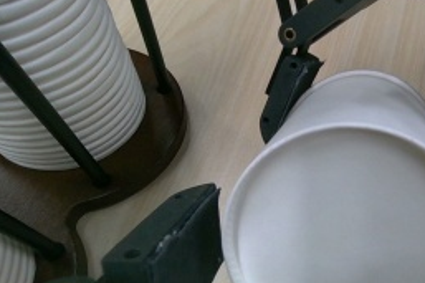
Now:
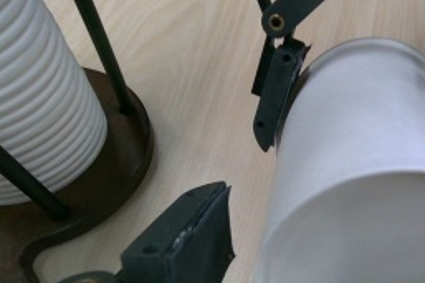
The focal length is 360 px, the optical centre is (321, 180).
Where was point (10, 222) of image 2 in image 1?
[58, 186]
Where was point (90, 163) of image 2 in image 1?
[129, 136]
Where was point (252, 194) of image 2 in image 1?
hidden
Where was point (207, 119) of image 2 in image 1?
[237, 103]
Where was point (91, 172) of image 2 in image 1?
[130, 145]
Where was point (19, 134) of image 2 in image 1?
[71, 105]
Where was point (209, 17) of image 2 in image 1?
[243, 5]
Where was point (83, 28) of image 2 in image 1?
[126, 12]
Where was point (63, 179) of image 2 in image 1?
[106, 149]
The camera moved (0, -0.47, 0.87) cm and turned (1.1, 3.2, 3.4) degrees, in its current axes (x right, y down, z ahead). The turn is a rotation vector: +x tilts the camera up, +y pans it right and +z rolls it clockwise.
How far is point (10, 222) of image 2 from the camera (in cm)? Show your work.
In image 1: (58, 186)
Lens distortion: small
With the camera's turn undone = (58, 186) rotated by (-1.1, -3.2, -3.4) degrees = (27, 210)
Shift in x = 27 - 10 = 17 px
Pixels from centre = 27 - 321 = -294 px
Depth = (focal length * move right - pixels from centre * move ahead) / shift = (360 * 0 - (-294) * 0.87) / 17 = (0 - (-255.78)) / 17 = 255.78 / 17 = 15.0 cm
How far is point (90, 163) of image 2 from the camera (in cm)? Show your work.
In image 1: (129, 136)
Lens distortion: small
With the camera's turn undone = (129, 136) rotated by (-1.1, -3.2, -3.4) degrees = (101, 154)
Shift in x = 101 - 90 = 11 px
Pixels from centre = 101 - 321 = -220 px
Depth = (focal length * move right - pixels from centre * move ahead) / shift = (360 * 0 - (-220) * 0.87) / 11 = (0 - (-191.4)) / 11 = 191.4 / 11 = 17.4 cm
